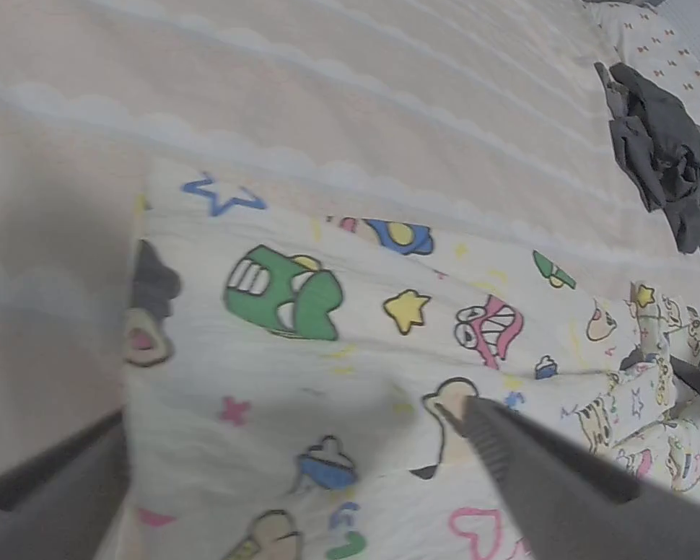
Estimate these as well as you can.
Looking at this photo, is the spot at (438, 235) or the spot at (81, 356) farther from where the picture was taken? the spot at (438, 235)
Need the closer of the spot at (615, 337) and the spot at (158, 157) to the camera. the spot at (158, 157)
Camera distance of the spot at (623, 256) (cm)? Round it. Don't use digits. thirty-five centimetres
